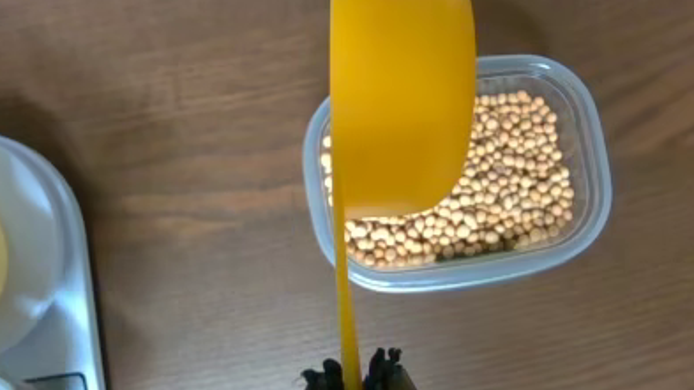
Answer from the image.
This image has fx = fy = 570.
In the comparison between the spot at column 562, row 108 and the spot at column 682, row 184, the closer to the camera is the spot at column 562, row 108.
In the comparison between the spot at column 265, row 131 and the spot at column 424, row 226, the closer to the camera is the spot at column 424, row 226.
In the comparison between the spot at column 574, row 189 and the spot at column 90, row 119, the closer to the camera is the spot at column 574, row 189.
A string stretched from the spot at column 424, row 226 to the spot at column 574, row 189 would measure 8.7 centimetres.
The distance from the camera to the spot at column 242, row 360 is 36.9 centimetres.
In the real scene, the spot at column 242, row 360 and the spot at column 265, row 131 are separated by 15.2 centimetres, point to point.
